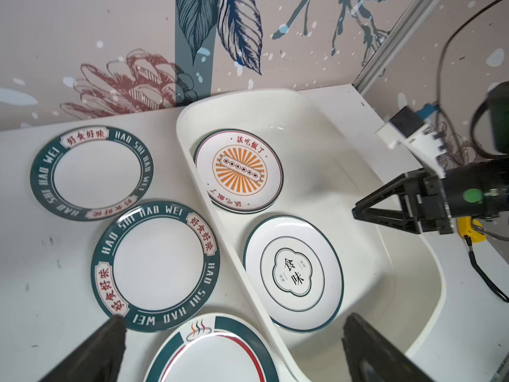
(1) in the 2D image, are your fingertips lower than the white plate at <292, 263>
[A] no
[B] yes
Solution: [B] yes
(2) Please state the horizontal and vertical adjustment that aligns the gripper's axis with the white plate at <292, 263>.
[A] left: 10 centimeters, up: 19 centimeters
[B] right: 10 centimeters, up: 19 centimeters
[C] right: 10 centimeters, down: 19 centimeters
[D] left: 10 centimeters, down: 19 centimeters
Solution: [C] right: 10 centimeters, down: 19 centimeters
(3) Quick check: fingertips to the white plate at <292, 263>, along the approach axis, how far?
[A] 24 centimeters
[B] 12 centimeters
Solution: [A] 24 centimeters
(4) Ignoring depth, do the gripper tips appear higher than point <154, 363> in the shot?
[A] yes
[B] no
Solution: [A] yes
